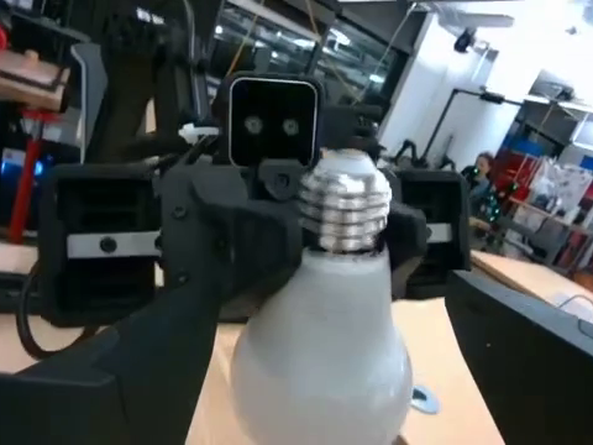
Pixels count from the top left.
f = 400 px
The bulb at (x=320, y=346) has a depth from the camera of 11 cm.
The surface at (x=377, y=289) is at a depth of 11 cm.
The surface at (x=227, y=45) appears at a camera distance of 498 cm.
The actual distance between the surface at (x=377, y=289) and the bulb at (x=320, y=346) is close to 2 cm.
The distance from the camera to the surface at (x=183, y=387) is 8 cm.
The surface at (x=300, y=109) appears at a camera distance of 20 cm.
